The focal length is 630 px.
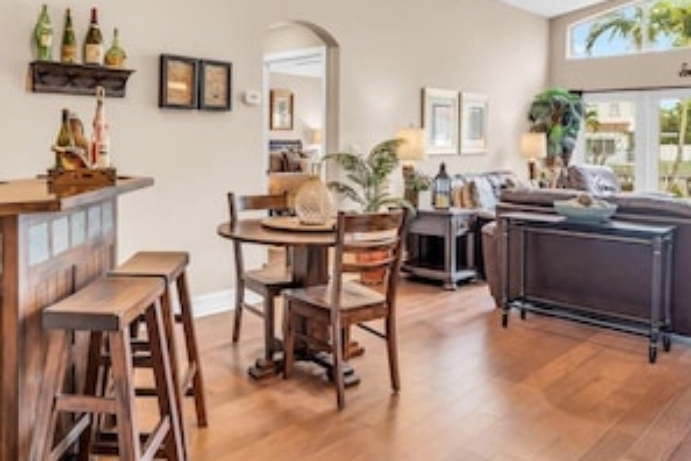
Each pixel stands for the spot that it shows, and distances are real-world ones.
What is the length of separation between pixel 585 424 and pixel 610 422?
0.13 meters

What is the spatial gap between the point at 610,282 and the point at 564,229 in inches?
17.3

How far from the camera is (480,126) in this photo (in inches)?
301

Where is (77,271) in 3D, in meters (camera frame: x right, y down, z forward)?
(-0.99, 0.14, 2.28)

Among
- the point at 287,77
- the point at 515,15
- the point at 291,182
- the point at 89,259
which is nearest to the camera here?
the point at 89,259

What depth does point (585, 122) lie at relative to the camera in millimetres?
8888

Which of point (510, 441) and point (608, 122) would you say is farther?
point (608, 122)

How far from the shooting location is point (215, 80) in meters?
4.51

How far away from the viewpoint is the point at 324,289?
11.1 feet

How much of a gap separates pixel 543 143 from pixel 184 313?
6330 millimetres

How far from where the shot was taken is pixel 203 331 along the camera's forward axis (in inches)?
169

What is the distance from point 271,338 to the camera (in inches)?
140

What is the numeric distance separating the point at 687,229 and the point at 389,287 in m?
2.09

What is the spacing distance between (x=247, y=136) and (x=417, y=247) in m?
1.99

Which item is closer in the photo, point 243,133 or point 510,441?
point 510,441

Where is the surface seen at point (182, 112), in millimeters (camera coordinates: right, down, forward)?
(-1184, -855, 4375)

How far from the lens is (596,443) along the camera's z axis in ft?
9.58

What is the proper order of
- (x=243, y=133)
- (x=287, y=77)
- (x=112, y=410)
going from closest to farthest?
(x=112, y=410) < (x=243, y=133) < (x=287, y=77)

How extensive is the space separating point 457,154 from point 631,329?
11.1 ft

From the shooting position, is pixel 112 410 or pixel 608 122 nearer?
pixel 112 410

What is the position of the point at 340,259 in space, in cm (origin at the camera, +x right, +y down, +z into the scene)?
(-4, 12, 304)

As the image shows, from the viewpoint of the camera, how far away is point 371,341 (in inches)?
164

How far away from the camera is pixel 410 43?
21.0 ft
